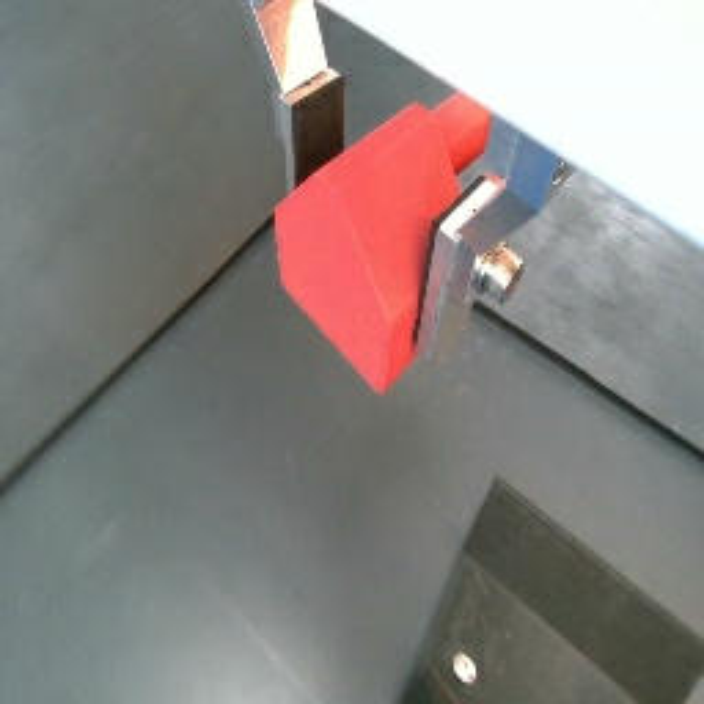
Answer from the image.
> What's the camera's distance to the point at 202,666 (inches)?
about 9.2 inches
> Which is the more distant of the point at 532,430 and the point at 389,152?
the point at 532,430
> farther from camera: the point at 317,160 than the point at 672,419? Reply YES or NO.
NO
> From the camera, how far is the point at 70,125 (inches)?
about 11.5 inches
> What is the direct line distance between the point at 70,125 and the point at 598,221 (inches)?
about 15.1 inches
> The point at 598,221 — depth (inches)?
about 12.7 inches
